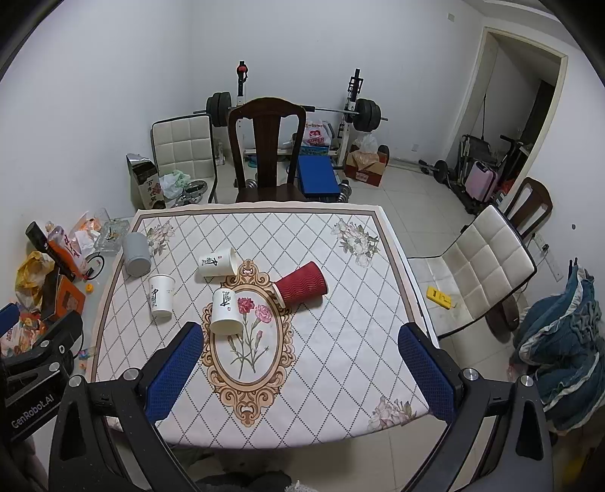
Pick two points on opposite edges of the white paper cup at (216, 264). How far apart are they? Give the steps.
Real size ≈ 6.3 cm
Edges: (214, 252), (219, 277)
Apparent size = sqrt((219 - 214)^2 + (277 - 252)^2) = 25 px
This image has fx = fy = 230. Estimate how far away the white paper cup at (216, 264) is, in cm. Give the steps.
Depth = focal length * real size / apparent size = 230 * 6.3 / 25 = 58.0 cm
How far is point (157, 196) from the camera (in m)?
1.071
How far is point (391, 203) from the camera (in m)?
2.090
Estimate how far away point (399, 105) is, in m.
2.003
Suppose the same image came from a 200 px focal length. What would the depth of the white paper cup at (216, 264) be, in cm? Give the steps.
Depth = focal length * real size / apparent size = 200 * 6.3 / 25 = 50.4 cm
